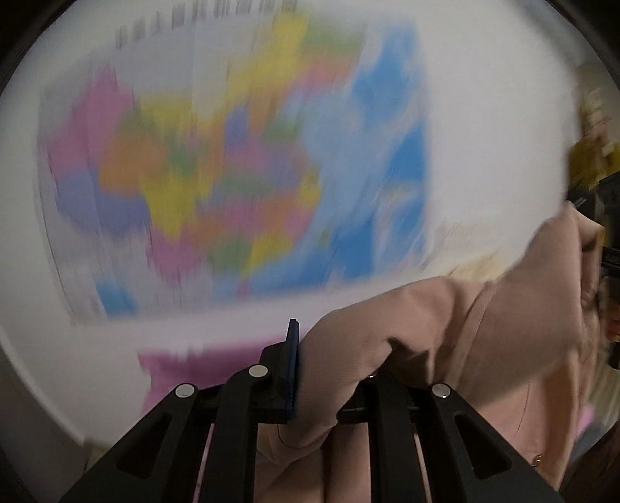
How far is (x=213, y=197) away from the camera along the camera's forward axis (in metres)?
0.35

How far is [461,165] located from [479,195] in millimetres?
98

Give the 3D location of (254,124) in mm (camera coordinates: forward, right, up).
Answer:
(317, -88, 219)

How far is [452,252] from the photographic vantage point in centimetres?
49.5

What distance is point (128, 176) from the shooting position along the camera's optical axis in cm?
29.8

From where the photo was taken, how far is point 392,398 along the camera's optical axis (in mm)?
62

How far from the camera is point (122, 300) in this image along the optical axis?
0.39m

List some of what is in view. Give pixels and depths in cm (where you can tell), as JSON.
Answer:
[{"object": "colourful wall map", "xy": [240, 174], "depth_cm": 34.8}, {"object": "pale pink garment", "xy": [446, 333]}]

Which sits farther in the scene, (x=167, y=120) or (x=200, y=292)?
(x=200, y=292)

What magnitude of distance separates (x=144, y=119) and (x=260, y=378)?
426 mm

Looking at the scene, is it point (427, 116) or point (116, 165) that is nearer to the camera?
point (116, 165)

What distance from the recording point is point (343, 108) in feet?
1.08

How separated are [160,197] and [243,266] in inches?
7.67

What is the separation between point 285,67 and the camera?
0.924 feet

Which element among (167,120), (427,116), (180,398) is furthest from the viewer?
(427,116)

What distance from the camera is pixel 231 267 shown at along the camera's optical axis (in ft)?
1.35

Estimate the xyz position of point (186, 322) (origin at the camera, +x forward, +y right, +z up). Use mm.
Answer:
(439, -259, -120)

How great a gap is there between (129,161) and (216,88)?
7.47 inches
